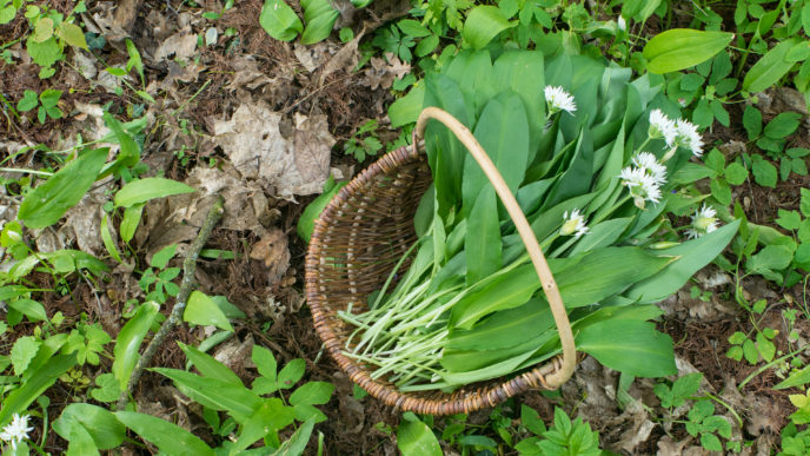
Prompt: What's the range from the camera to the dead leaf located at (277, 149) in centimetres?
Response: 71 cm

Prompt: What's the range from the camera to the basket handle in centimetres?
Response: 48 cm

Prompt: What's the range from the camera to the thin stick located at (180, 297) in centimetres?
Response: 65 cm

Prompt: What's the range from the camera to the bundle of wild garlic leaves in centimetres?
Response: 57 cm

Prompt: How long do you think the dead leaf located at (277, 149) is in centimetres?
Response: 12 cm

